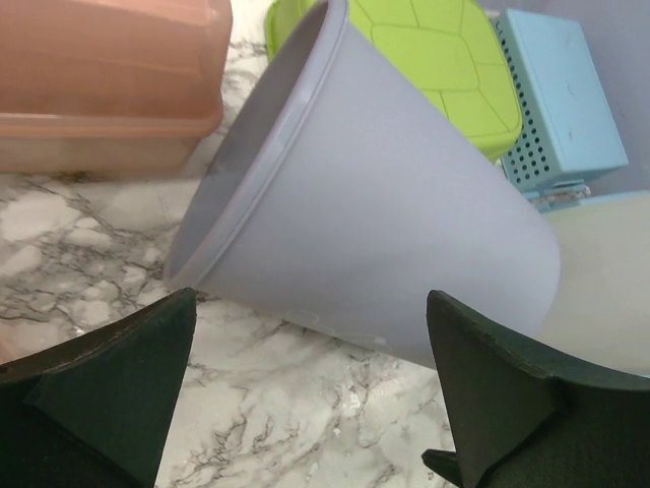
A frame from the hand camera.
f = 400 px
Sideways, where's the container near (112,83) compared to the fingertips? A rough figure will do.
Left: 5 inches
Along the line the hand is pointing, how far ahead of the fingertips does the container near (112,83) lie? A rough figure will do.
7 inches
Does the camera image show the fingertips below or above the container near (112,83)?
Below
